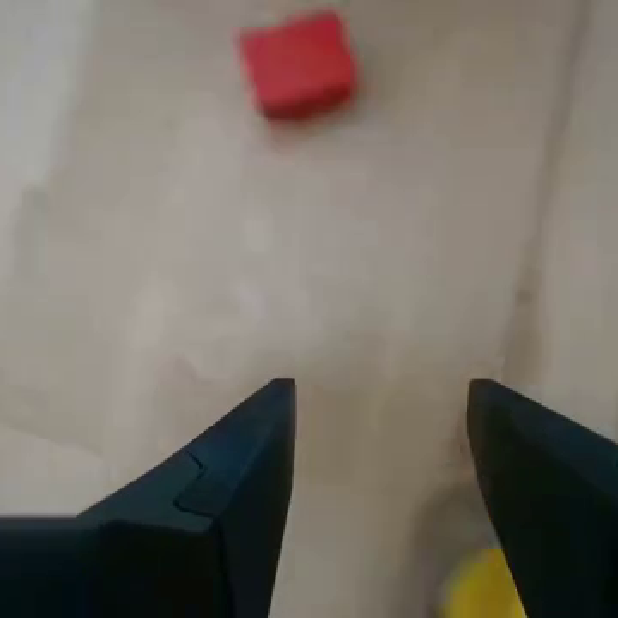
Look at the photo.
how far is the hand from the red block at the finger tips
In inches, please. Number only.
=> 5.6
